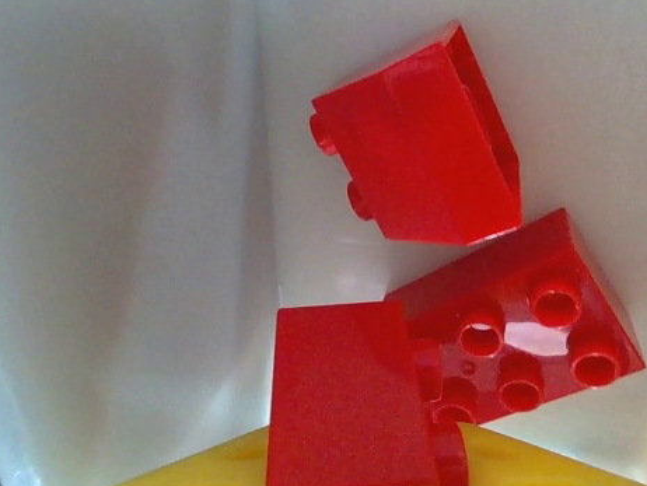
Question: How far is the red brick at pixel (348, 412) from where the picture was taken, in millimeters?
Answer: About 68 millimeters

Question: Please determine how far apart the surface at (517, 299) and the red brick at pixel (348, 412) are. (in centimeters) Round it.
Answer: About 5 centimeters

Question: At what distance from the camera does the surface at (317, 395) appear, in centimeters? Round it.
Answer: About 7 centimeters

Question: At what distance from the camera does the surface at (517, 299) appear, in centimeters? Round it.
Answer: About 10 centimeters

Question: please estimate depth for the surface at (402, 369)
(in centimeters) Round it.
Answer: About 7 centimeters

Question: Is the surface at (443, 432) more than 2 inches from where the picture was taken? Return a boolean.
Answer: True

